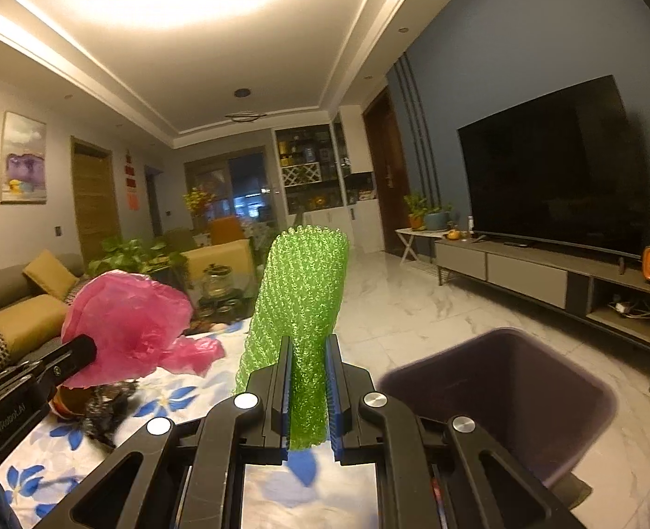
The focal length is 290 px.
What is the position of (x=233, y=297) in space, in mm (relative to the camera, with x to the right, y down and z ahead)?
(-357, 127, 1089)

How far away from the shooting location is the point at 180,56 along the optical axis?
2.11 metres

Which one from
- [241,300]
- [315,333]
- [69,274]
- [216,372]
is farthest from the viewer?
[69,274]

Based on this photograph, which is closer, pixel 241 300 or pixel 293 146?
pixel 241 300

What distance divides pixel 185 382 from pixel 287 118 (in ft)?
16.97

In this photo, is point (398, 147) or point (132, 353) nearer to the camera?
point (132, 353)

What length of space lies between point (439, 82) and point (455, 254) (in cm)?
162.7

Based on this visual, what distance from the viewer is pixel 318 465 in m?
0.19

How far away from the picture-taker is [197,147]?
15.178 feet

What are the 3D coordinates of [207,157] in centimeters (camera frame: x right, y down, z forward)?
(-213.1, -199.2, 472.9)

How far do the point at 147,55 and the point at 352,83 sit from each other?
259.9cm

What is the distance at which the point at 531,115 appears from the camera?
1.19 meters

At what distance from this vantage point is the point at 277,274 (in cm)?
16.1

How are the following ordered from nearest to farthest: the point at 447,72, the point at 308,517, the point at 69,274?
the point at 308,517, the point at 69,274, the point at 447,72

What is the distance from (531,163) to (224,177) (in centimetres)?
477.1

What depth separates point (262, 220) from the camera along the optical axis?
196.49 inches

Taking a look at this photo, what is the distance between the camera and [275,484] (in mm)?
173

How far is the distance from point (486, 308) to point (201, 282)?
5.559 ft

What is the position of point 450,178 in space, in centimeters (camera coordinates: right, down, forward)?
(120.1, -82.3, 248.8)

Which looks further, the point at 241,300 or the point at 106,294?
the point at 241,300

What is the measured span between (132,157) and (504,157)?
15.052ft

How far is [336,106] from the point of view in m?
4.22

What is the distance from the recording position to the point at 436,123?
243.2cm
